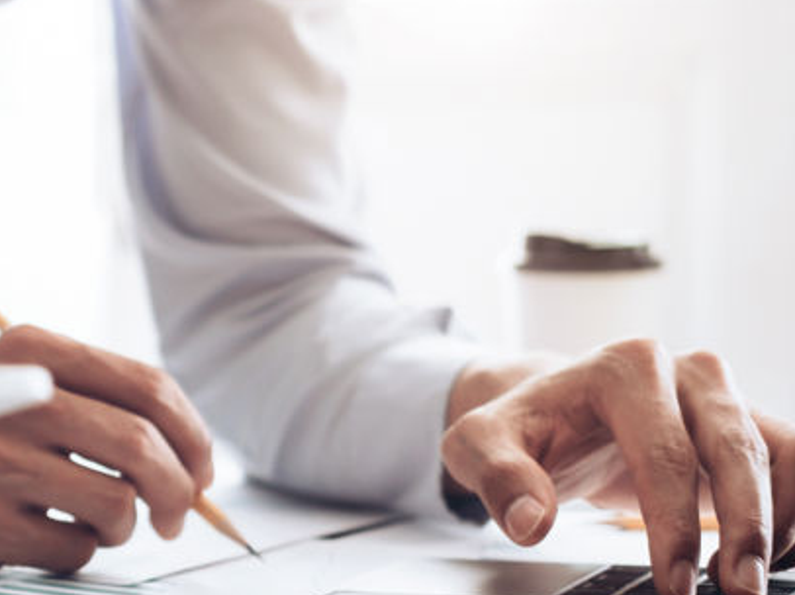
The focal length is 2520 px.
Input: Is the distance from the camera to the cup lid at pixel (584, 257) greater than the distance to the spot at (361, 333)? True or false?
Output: True
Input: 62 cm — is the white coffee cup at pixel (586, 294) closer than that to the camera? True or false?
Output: False
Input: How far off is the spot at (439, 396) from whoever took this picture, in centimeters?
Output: Around 116 cm
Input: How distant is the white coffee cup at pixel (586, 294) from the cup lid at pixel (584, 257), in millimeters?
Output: Around 23 mm
